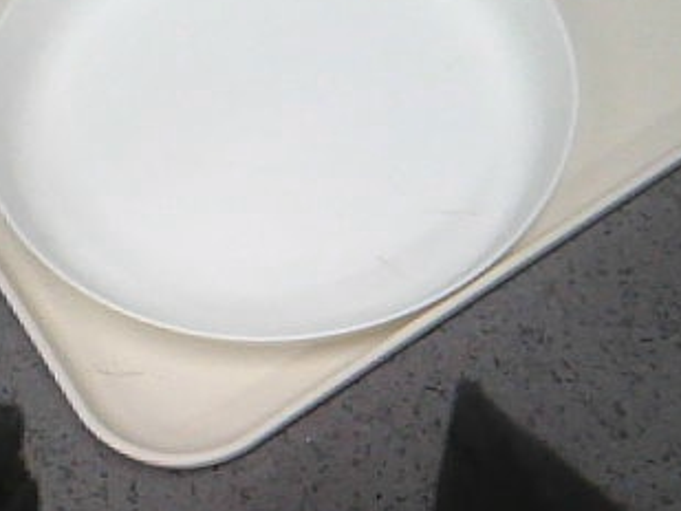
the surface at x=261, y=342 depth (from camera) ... 30.7 centimeters
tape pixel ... no tape in this image
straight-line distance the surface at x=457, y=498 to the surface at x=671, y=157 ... 23.9 centimeters
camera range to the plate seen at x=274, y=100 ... 35.0 centimeters
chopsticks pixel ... no chopsticks in view
